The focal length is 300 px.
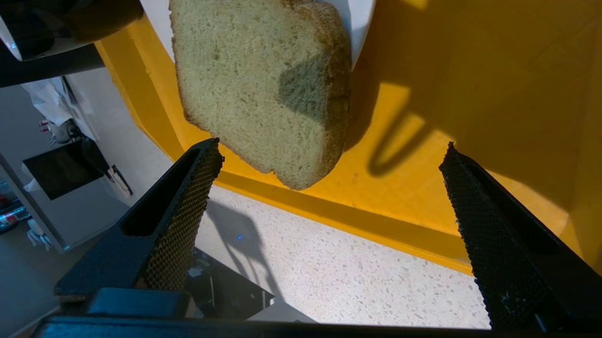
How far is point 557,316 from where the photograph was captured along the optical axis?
63 millimetres

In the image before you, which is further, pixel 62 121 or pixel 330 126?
pixel 62 121

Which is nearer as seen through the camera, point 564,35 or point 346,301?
point 564,35

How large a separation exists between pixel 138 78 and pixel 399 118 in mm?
283

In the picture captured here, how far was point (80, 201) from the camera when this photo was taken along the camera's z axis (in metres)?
1.42

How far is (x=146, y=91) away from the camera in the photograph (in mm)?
318

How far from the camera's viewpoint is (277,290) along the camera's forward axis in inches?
14.83

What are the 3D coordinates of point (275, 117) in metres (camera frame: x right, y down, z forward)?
(-0.013, -0.026, 0.152)

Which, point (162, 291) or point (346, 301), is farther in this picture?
point (346, 301)

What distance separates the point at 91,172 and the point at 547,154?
992 millimetres

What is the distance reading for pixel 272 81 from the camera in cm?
14.4

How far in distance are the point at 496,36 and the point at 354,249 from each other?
159 millimetres

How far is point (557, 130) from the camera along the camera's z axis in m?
0.10

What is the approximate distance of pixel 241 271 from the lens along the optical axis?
0.45 m

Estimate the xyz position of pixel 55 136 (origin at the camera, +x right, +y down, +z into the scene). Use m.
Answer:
(-0.652, -0.088, 0.793)

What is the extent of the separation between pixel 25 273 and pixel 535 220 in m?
2.04

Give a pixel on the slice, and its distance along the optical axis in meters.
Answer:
(264, 89), 0.150 meters

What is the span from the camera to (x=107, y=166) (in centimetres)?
75.1
